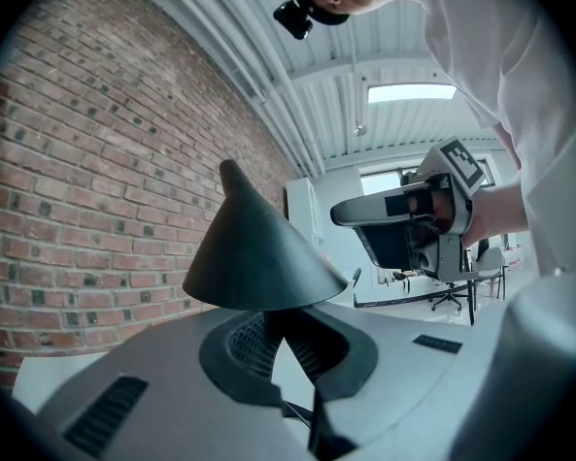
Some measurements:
camera to the point at [270, 95] distance pls
[centimetres] Tell me briefly.
110.7 centimetres or so.
Distance of the point at [416, 207] from camera < 20 centimetres? Yes or no?
yes
Report the depth value at the point at [219, 300]. [centimetres] Tell me briefly.
8.3 centimetres from the camera.
What depth does the camera see the point at [328, 242] at? [centimetres] Tell me briefly.
Estimated at 256.8 centimetres.
Depth to the point at [293, 99], please. [centimetres] Tell me briefly.
It's 115.6 centimetres away.
Estimate, in the real 3D scene, the distance from the point at [252, 112] to the point at [270, 95]. [centimetres] Tell me briefly.
The distance is about 24.7 centimetres.
What's the z-distance of the point at [252, 112] from the camera? [centimetres] Tell me briefly.
It's roughly 120.5 centimetres from the lens.
depth of the point at [390, 288]
[centimetres] Tell me briefly.
It's 212.9 centimetres away.
